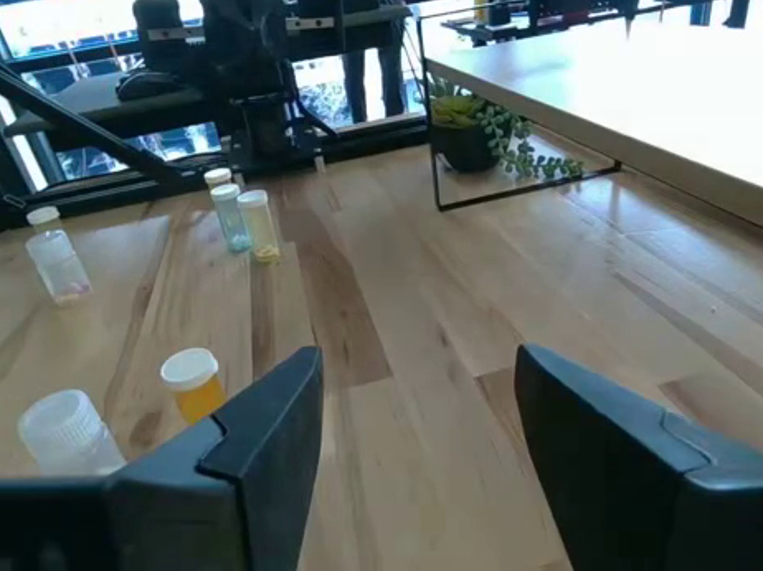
Operator: If I pad the canvas so the yellow bottle near (192, 367) ends up centred, which side needs no padding, right or left?
Robot: Right.
Operator: A graduated filter darkens the photo progressively toward its bottom edge. Which of the cap near (225, 192) or the yellow bottle near (192, 367) gets darkened more?
Robot: The yellow bottle.
Operator: If the yellow bottle near (192, 367) were pushed directly toward the centre of the photo, which way would it move in the image, right or left?
Robot: Right.
